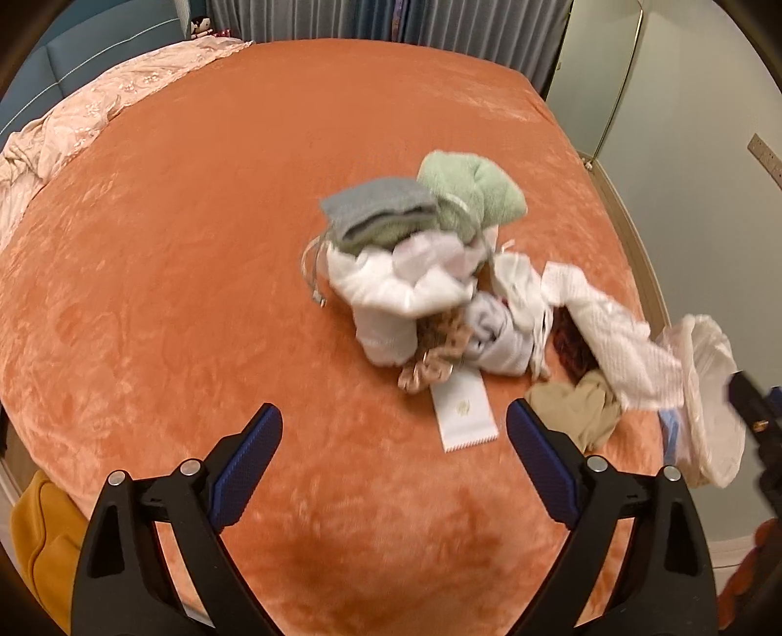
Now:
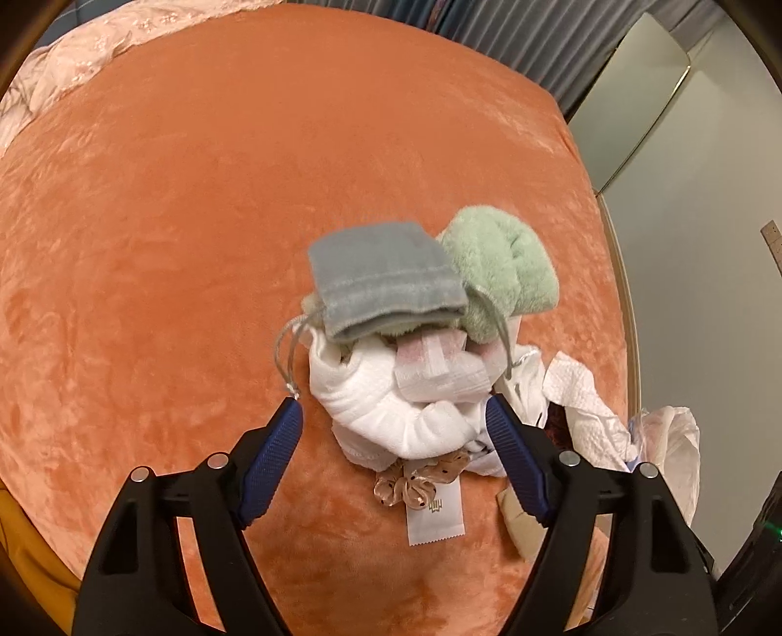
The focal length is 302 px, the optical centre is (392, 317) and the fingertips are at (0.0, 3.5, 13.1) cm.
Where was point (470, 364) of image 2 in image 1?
[448, 242]
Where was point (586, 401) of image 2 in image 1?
[578, 290]
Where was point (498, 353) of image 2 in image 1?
[478, 245]
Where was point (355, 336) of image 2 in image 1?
[358, 239]
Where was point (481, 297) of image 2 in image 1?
[450, 202]
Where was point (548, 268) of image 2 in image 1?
[509, 183]
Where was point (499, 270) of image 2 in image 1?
[459, 180]
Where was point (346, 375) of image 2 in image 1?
[356, 266]
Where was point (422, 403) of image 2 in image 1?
[417, 276]
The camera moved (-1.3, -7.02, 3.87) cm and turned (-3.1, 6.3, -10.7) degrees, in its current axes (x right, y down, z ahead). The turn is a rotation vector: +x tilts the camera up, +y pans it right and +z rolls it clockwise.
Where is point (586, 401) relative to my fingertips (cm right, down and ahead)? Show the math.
Same point in image 1: (578, 290)
Lens distortion: too large to triangulate
Depth ≈ 18.9 cm
Right of the camera ≈ 14.9 cm
Down from the camera ≈ 6.4 cm
Offset = (right, down, depth) − fingertips = (14.9, 6.4, 18.9) − (0.0, 3.5, 13.1) = (14.9, 2.9, 5.8) cm
Between the fingers? no
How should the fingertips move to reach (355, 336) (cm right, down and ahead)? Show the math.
Same point in image 1: (358, 239)
Lens distortion: small
Without the rotation = (358, 239) rotated by (3.1, -6.3, 10.7) degrees = (340, 212)
Parallax in y = 212 − 336 = -124 px
Pixels from centre = 212 − 317 = -105 px
Depth = (focal length × move down − pixels from centre × move ahead) ÷ parallax = (302 × (-7.02) − (-105) × 3.87) ÷ (-124) = (-2120.04 − (-406.35)) ÷ (-124) = -1713.69 ÷ (-124) = 13.8 cm
Right of the camera = (x − centre x) × depth ÷ focal length = (355 − 392) × 13.8 ÷ 302 = -1.7 cm
Down from the camera = (y − centre y) × depth ÷ focal length = (336 − 317) × 13.8 ÷ 302 = 0.9 cm
Offset = (right, down, depth) − fingertips = (-1.7, 0.9, 13.8) − (0.0, 3.5, 13.1) = (-1.7, -2.6, 0.7) cm
Between the fingers? no
